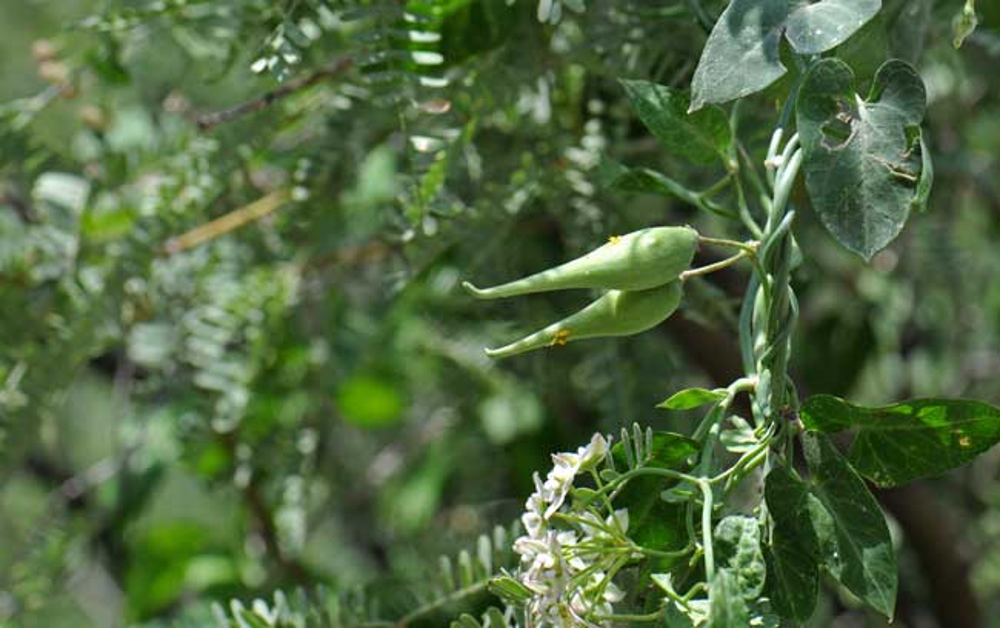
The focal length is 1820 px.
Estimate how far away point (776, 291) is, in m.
0.52
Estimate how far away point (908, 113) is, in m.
0.52
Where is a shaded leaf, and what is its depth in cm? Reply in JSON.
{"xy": [862, 151], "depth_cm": 51.8}
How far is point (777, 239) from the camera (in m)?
0.53
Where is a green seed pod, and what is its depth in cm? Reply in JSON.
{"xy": [614, 263], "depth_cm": 50.9}
